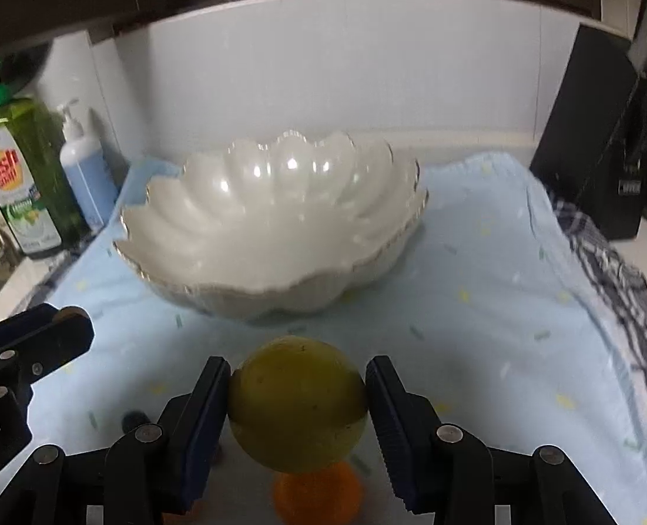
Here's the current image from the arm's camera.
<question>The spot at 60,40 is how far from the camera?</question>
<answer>Approximately 12.6 inches.</answer>
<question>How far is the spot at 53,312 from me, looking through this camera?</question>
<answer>Approximately 5.5 inches.</answer>
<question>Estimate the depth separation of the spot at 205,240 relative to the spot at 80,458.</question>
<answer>Approximately 12.1 inches.</answer>
